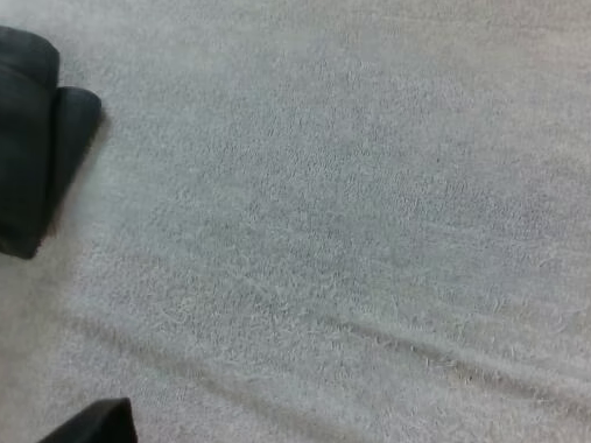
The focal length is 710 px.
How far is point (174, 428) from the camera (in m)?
0.455
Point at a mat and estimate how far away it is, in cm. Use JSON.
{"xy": [395, 336], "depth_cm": 43.4}
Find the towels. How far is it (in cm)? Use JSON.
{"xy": [5, 136], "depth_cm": 54.5}
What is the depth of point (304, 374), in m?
0.442
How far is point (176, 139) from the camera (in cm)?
55.4
